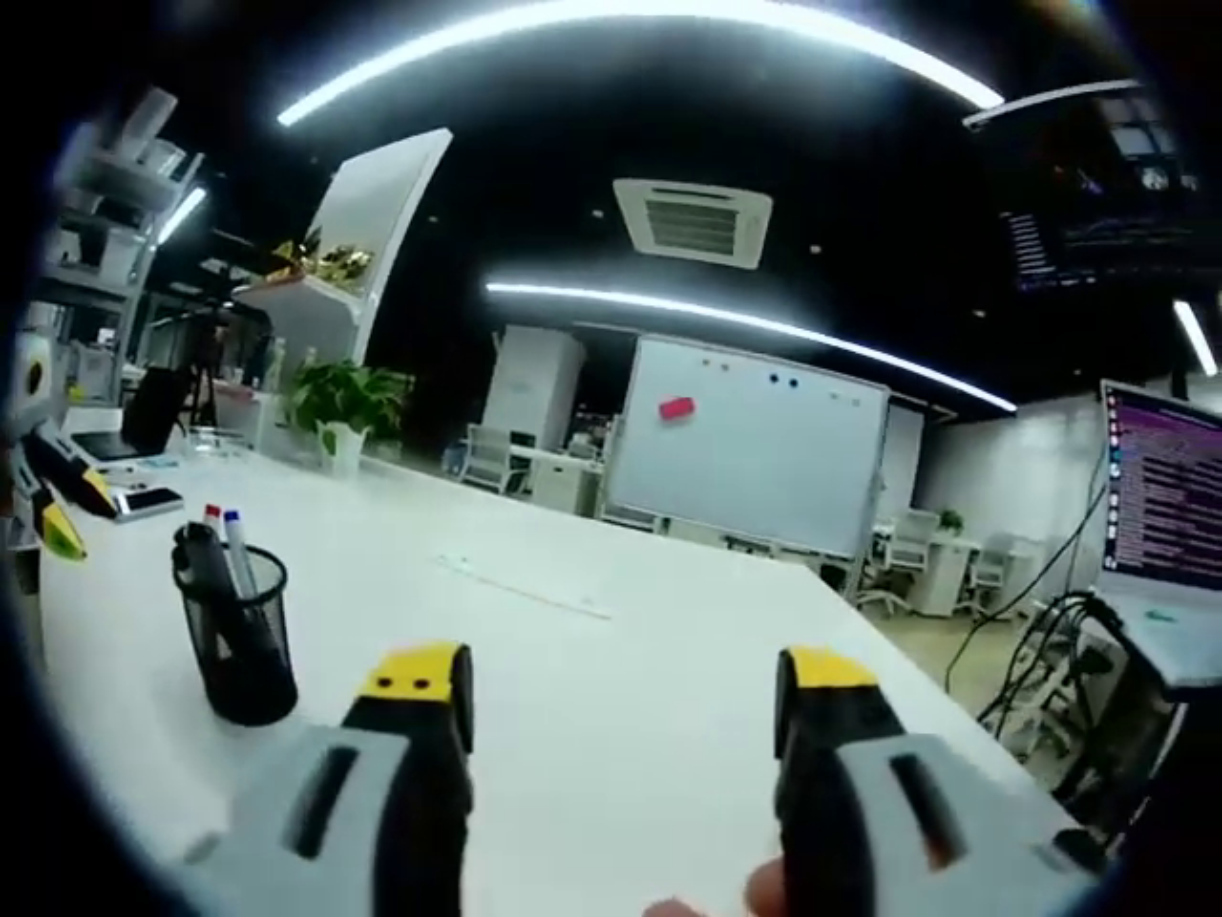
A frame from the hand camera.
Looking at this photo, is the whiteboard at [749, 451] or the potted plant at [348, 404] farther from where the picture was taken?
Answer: whiteboard
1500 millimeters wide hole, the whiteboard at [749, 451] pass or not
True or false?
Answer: True
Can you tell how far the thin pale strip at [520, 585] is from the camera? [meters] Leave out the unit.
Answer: 0.528
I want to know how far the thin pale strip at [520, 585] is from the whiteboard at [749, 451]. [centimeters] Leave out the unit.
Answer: 93.5
